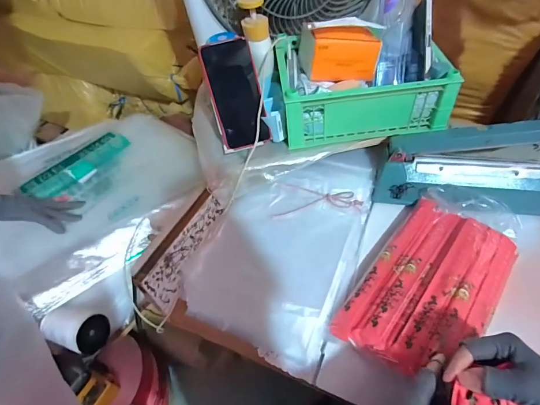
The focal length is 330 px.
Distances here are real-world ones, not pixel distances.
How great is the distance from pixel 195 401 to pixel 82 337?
1.396 feet

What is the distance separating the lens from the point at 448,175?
538 mm

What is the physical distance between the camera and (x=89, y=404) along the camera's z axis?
0.62m

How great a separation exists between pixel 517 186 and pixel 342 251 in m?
0.32

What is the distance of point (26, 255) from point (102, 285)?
7.14 inches

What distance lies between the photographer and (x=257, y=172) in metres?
0.55

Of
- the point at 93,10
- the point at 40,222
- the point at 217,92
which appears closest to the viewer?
the point at 217,92

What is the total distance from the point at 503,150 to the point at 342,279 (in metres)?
0.41

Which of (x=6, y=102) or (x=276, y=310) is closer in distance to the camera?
(x=276, y=310)

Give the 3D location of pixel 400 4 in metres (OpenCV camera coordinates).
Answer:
(0.223, -0.338, 0.545)

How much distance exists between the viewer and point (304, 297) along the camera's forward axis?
0.48 m

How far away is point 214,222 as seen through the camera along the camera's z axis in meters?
0.57

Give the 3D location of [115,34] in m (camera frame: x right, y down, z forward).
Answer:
(-0.477, -0.521, 1.055)

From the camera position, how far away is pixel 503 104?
984 millimetres

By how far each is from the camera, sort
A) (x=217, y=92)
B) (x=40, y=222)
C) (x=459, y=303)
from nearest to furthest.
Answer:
(x=459, y=303) < (x=217, y=92) < (x=40, y=222)

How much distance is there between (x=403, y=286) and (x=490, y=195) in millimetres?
224

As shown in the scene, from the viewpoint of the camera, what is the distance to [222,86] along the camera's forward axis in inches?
20.71

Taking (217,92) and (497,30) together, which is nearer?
(217,92)

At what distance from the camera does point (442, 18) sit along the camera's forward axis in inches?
32.51

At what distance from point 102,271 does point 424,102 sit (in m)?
0.68

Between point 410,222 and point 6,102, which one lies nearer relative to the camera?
point 410,222

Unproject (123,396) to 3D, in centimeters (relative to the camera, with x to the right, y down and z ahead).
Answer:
(-28.9, 38.7, 67.6)

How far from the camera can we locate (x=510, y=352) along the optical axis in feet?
1.03
